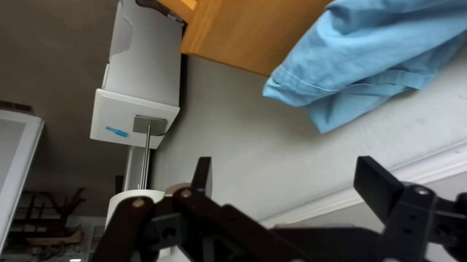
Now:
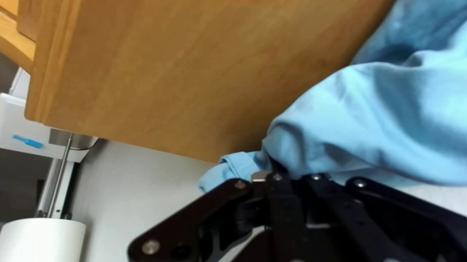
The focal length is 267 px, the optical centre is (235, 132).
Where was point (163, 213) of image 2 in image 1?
[249, 166]
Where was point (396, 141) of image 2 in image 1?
out of view
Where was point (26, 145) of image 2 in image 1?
[116, 134]
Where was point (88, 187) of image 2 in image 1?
[166, 170]
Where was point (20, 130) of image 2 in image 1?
[111, 121]
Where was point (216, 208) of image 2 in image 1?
on the gripper
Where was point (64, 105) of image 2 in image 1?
[214, 32]
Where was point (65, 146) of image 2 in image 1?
[146, 133]
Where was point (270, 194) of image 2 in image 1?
on the gripper
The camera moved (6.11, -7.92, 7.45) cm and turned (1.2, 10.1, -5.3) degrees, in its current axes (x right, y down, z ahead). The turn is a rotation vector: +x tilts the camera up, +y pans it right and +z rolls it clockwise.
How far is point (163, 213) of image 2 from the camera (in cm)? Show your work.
Match in image 1: (249, 166)
Lens distortion: small
With the camera's turn undone = (249, 166) rotated by (-1.2, -10.1, 5.3) degrees = (198, 171)
Parallax in y = 171 − 213 = -42 px
Pixels from centre = 171 − 132 = 39 px
Depth = (focal length × move down − pixels from centre × move ahead) ÷ parallax = (267 × (-7.92) − 39 × 7.45) ÷ (-42) = (-2114.64 − 290.55) ÷ (-42) = -2405.19 ÷ (-42) = 57.3 cm
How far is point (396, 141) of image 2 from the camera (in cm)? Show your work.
Match in image 1: out of view, so can't triangulate
Estimated depth ≈ 11.5 cm
